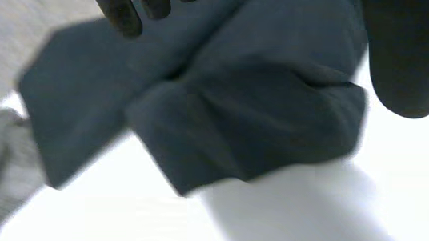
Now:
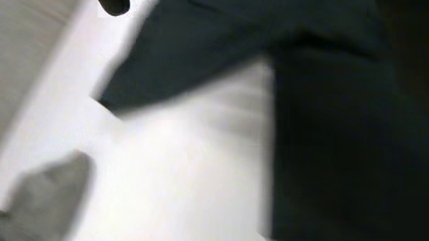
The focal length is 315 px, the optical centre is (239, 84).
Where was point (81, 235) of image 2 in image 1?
[85, 180]
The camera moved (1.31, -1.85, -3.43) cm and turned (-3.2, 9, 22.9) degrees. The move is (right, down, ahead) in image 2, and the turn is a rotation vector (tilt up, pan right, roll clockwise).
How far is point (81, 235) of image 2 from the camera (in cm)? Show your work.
Same point in image 1: (85, 180)
Lens distortion: small
With the camera's turn undone = (85, 180) rotated by (3.2, -9, -22.9) degrees = (75, 234)
Disparity in x = 75 - 81 = -6 px, too small to triangulate
Depth ≈ 33.0 cm
